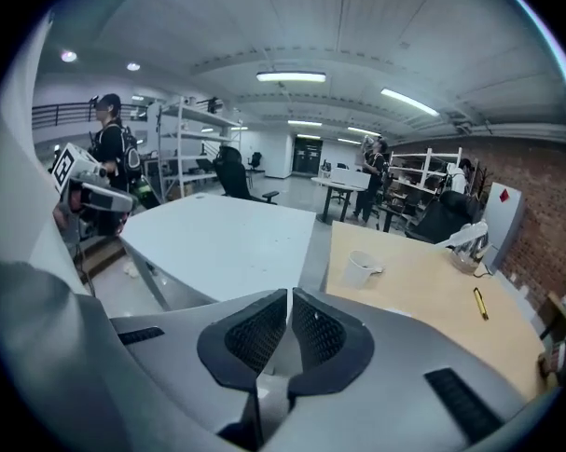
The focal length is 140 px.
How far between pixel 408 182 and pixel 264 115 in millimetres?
5535

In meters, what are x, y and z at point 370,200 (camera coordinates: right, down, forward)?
(1.586, -0.451, 2.282)

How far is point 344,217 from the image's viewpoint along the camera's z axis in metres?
2.55

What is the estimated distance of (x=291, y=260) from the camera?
379 millimetres

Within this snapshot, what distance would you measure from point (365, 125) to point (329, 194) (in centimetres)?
401.2

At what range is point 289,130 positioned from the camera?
4.86m

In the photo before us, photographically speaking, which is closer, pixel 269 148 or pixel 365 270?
pixel 365 270

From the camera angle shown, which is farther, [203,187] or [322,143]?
[322,143]

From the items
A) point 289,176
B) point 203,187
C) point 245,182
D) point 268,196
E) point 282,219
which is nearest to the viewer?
point 282,219

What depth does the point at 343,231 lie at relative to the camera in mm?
579

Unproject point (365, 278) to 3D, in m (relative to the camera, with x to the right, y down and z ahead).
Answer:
(0.190, 0.122, 0.286)

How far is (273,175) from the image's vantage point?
5792mm

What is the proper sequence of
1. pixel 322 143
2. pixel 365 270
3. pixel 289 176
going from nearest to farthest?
pixel 365 270 → pixel 322 143 → pixel 289 176

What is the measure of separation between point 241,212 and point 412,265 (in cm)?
73.6

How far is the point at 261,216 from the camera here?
2.058 feet

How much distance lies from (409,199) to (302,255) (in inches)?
140.65

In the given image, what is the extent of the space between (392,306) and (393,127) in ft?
18.50

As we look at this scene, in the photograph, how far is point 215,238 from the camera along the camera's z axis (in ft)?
1.44

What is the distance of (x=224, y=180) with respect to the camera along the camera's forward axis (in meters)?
1.35

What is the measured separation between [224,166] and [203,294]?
1.26 metres

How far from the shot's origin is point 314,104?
331.1cm

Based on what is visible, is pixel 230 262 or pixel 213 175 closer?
pixel 230 262

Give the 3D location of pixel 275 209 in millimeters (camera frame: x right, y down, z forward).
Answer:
(-39, -87, 727)
